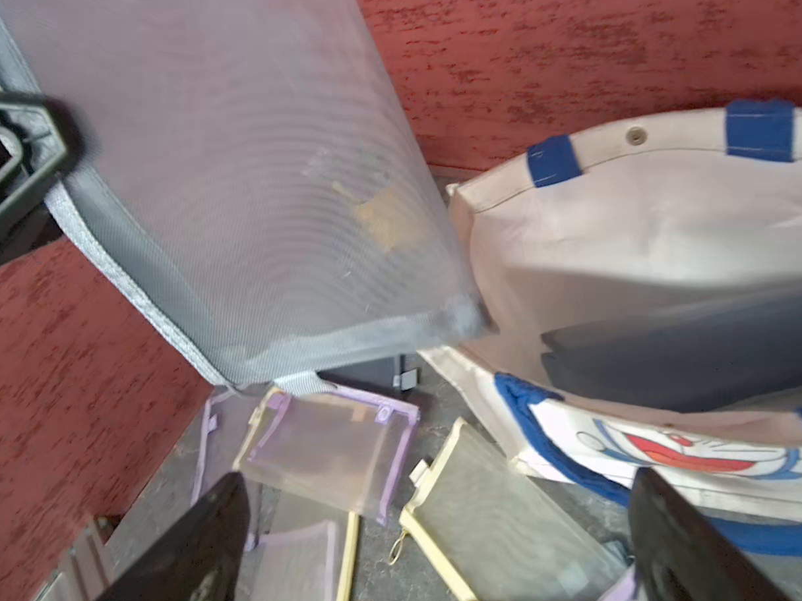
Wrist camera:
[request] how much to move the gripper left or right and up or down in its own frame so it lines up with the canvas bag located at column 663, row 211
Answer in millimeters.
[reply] Move 194mm right and 52mm down.
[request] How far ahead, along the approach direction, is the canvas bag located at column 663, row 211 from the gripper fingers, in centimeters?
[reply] 28.5cm along the approach axis.
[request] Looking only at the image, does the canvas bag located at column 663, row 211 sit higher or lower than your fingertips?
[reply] In the image, the canvas bag located at column 663, row 211 appears higher than the fingertips.
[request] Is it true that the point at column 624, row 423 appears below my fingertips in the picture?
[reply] No.
